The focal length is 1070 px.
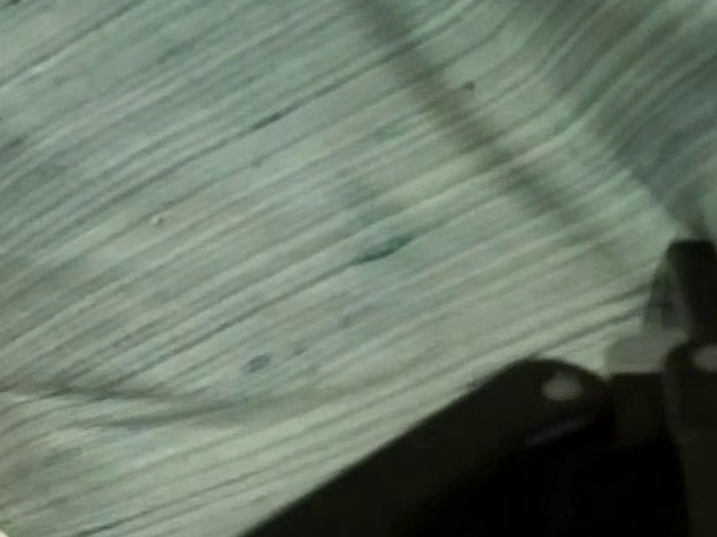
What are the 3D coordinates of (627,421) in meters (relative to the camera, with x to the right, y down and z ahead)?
(0.031, 0.018, 0.122)

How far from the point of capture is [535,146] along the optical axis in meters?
0.183

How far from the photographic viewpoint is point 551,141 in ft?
0.592

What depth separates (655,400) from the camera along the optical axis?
0.124 metres

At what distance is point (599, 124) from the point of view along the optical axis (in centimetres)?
17.2

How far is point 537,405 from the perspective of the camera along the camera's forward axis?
115mm

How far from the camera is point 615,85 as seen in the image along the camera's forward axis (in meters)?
0.167

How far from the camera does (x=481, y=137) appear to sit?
18.8cm

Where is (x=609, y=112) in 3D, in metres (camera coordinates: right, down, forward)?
(0.041, -0.026, 0.170)

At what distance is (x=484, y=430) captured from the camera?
0.368ft

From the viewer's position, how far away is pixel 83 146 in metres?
0.216
